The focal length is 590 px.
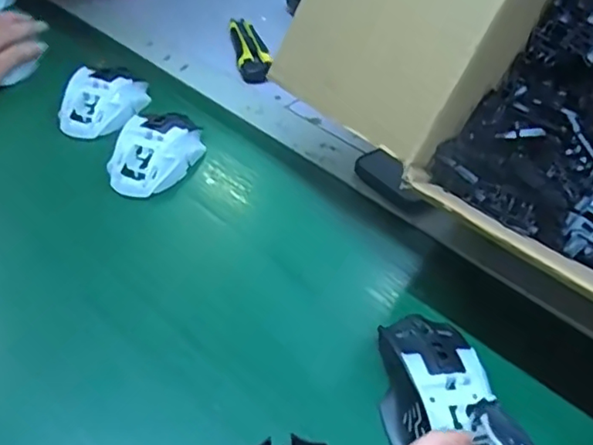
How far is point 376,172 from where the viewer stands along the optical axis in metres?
0.559

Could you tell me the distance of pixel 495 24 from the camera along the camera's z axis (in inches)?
14.65

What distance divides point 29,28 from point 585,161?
1.897ft

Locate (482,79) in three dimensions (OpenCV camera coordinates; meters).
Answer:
(0.129, -0.099, 0.408)

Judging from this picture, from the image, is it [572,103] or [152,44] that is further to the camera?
[152,44]

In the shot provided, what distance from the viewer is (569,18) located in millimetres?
406

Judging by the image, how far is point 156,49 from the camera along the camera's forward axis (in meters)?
0.703

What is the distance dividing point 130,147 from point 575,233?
37.1 centimetres

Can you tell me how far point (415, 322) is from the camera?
0.427 metres

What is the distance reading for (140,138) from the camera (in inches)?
21.00

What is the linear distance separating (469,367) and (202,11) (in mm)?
643

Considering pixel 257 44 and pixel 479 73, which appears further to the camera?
pixel 257 44

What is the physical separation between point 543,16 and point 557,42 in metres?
0.024

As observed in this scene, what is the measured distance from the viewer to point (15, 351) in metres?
0.709

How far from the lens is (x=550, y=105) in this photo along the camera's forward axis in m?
0.401

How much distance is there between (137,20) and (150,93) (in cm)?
15.8

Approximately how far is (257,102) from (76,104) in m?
0.190

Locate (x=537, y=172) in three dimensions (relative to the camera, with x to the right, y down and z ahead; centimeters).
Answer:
(15.2, -3.1, 37.3)

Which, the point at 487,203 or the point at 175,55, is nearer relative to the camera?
the point at 487,203

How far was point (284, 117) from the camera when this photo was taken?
64.2cm

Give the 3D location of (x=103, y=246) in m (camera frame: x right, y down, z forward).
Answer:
(-0.241, 0.029, 0.737)
